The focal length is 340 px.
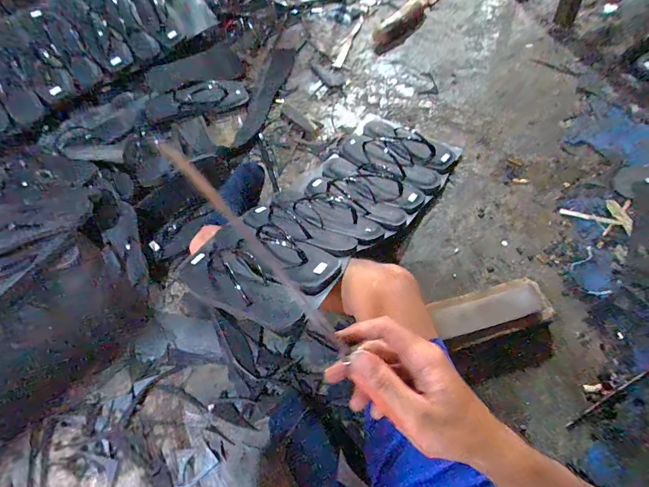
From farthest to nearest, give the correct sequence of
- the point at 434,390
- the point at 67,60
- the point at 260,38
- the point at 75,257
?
1. the point at 260,38
2. the point at 67,60
3. the point at 75,257
4. the point at 434,390

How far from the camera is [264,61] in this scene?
1.058m

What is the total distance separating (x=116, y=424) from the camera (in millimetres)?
595

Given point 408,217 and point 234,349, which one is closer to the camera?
point 234,349

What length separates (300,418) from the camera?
561 millimetres

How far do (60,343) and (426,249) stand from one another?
2.422 feet

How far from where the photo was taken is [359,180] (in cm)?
79.8

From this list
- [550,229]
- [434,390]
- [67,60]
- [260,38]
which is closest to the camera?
[434,390]

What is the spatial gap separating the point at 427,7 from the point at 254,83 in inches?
27.02

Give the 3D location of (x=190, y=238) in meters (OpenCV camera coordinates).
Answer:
(-0.279, -0.010, 0.717)

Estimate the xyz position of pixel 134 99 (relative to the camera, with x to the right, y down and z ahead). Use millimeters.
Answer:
(-512, -388, 926)

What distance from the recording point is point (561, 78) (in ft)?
3.402

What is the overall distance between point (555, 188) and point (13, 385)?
1160mm

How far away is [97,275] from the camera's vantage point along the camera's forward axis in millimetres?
674

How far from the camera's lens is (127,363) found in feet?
2.096

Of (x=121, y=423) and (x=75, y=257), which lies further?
(x=75, y=257)

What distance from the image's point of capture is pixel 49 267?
65.2cm

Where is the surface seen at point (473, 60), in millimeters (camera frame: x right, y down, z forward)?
(452, -556, 1041)

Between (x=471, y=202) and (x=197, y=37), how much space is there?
91.1 centimetres

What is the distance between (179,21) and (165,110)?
30.2 centimetres

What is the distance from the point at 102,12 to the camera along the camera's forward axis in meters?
0.909

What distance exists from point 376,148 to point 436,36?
1.782 feet

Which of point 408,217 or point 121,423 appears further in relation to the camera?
point 408,217
